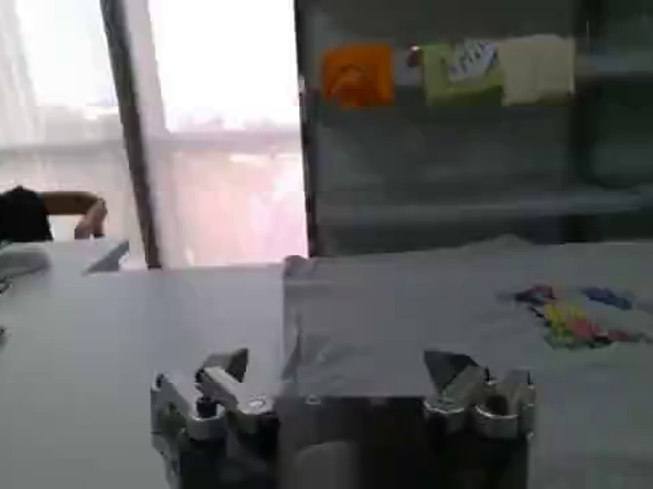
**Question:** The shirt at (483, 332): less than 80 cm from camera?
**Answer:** yes

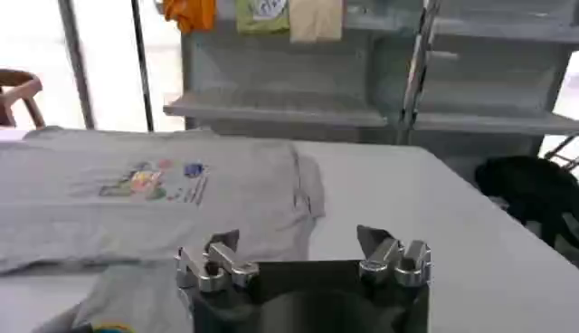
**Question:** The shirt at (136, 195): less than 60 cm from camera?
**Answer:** yes

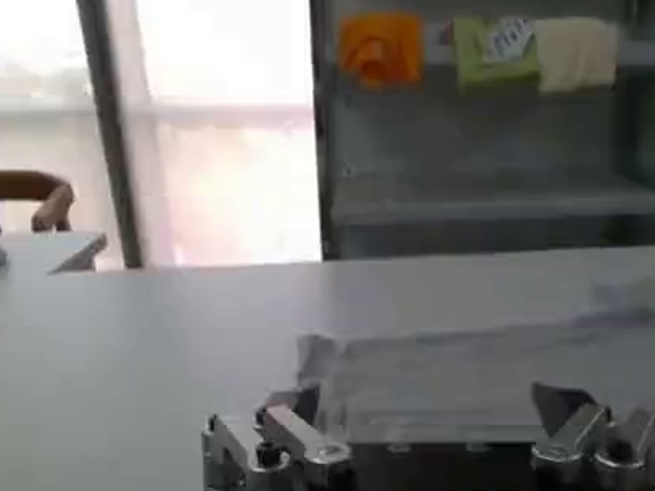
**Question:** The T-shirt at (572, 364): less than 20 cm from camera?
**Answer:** no

